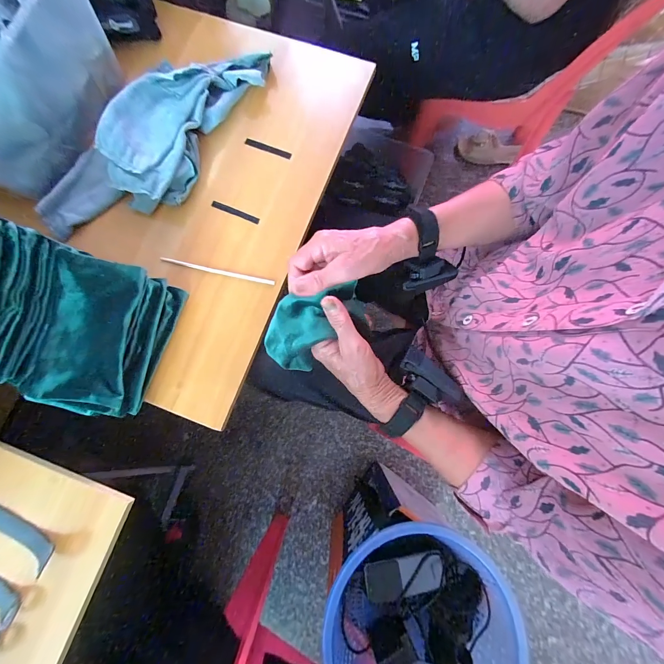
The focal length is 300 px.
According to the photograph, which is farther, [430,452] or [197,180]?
[197,180]

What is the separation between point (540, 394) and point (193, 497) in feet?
2.823

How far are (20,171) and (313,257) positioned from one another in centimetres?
43.3

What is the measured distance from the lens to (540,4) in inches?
17.99

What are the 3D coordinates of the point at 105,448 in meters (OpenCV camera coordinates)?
(-0.546, 0.283, 0.730)

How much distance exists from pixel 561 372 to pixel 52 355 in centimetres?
50.5

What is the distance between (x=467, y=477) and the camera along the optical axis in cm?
32.0

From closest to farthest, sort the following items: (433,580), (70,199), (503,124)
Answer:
(70,199)
(433,580)
(503,124)

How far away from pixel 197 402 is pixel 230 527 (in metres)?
0.587

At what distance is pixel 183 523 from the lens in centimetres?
76.9

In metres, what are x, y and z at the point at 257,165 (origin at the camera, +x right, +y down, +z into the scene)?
(-0.111, -0.250, 0.453)

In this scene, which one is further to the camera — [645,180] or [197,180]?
[197,180]

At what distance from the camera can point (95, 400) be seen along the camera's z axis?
1.138 ft

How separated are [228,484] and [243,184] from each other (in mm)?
767

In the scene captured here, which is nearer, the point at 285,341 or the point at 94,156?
the point at 285,341

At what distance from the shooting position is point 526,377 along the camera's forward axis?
267mm

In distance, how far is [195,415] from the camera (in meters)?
0.397

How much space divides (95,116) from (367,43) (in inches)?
24.77

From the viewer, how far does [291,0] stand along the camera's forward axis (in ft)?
1.993

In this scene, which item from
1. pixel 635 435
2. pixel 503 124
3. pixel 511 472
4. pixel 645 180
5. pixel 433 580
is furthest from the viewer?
pixel 503 124

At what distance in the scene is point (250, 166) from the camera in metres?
0.453

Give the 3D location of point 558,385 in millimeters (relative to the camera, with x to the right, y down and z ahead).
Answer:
(176, 42, 235)

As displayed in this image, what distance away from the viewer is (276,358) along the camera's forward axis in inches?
14.45
